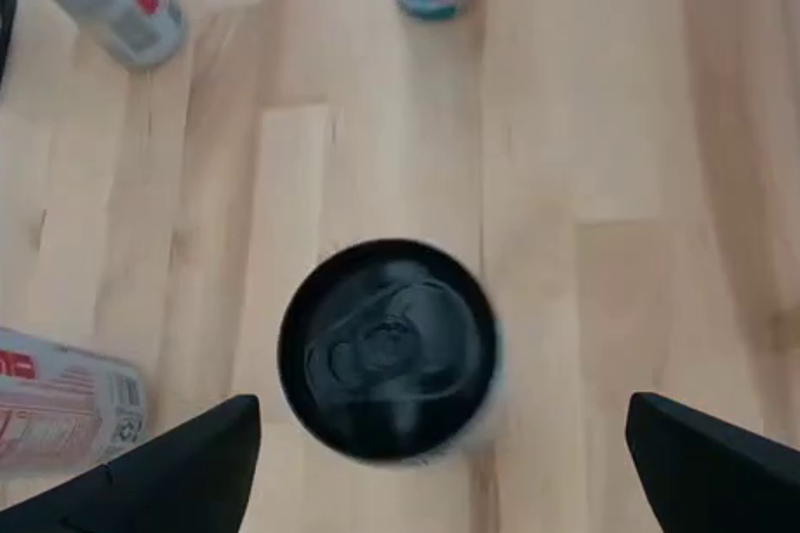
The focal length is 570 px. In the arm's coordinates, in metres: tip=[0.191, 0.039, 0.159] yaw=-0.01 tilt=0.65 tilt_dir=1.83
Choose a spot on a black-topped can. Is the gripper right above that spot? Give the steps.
Black-topped can: at (388, 340)
Where the gripper would land: (461, 421)
Error right in the image: about -0.016 m
Error up in the image: about 0.019 m
Image right, in the arm's axes = (cos(yaw), sin(yaw)) = (cos(-0.01), sin(-0.01)) = (1.000, -0.010)
Image up, in the arm's axes = (-sin(yaw), cos(yaw)) = (0.010, 1.000)
Move = error right * image right + error up * image up = -0.016 * (1.000, -0.010) + 0.019 * (0.010, 1.000) = (-0.016, 0.019) m
Goal = tip + move = (0.191, 0.039) + (-0.016, 0.019) = (0.175, 0.058) m
Length of the move = sqrt((-0.016)^2 + 0.019^2) = 0.025 m
Lined up (within 0.02 m)? 0.025 >= 0.02, so no
